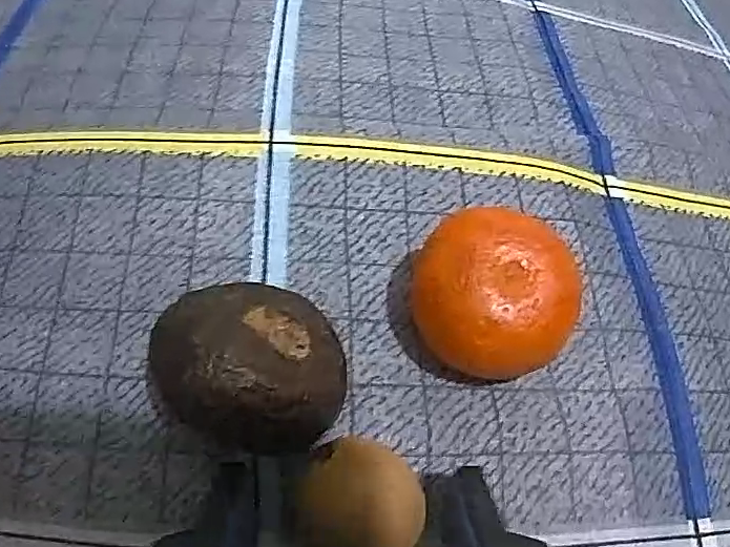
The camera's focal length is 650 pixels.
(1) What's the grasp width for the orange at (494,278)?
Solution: Approximately 3.8 centimetres
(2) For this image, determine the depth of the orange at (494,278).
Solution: Approximately 12.9 centimetres
